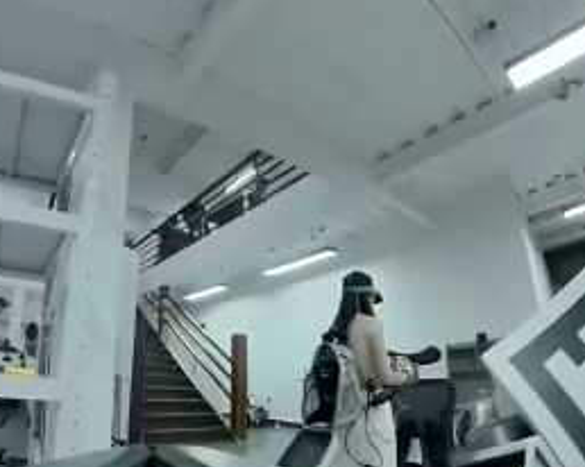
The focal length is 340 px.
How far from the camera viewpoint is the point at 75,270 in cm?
70.4

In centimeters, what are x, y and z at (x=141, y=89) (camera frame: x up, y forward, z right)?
(86.6, 181.1, -80.3)

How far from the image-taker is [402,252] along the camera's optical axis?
4293 millimetres

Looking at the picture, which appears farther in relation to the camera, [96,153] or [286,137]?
[286,137]

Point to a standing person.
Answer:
(363, 370)

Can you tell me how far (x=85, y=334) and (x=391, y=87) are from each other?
8.390ft

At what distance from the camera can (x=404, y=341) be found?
13.002 feet

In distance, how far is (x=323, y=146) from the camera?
9.374 feet

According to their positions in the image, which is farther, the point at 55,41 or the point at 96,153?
the point at 55,41

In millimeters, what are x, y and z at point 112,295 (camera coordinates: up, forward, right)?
(-225, 1128, -651)

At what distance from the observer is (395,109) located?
276.5 centimetres

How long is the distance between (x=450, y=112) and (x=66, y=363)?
308.6cm

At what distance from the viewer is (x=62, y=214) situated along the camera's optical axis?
28.36 inches

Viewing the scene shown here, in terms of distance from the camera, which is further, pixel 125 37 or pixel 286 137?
pixel 286 137

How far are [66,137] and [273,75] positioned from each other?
160.1 centimetres

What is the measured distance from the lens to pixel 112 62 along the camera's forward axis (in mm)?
1637

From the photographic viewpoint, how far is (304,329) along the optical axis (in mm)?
4715

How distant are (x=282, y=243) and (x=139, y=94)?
3225 mm
